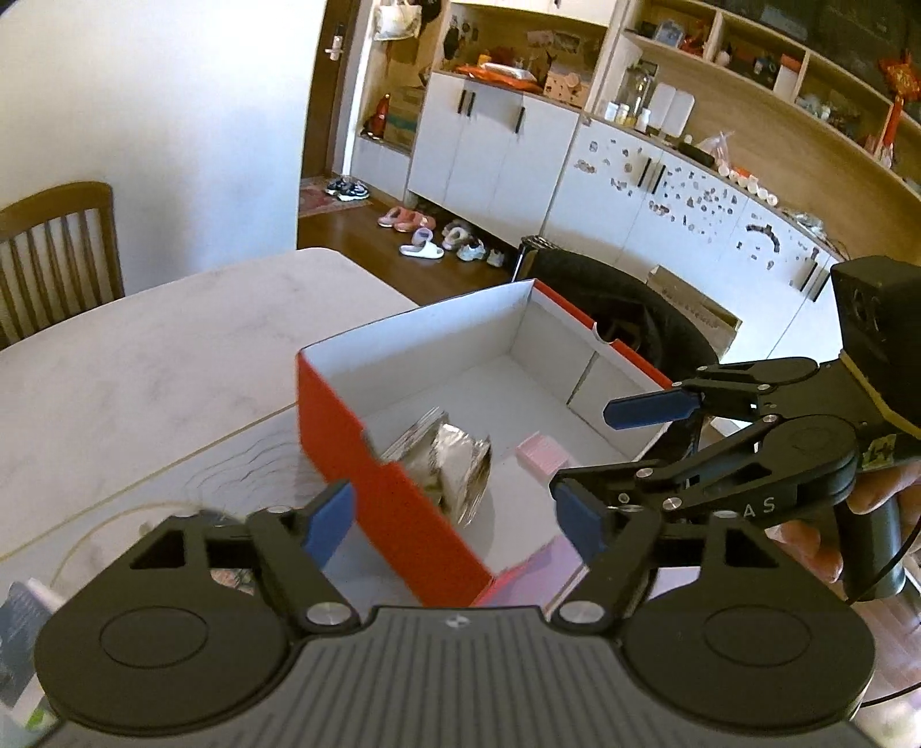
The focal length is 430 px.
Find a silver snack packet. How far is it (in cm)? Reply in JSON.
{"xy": [449, 463], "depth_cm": 34.0}
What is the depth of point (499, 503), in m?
0.370
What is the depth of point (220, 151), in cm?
91.7
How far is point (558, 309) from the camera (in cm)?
44.7
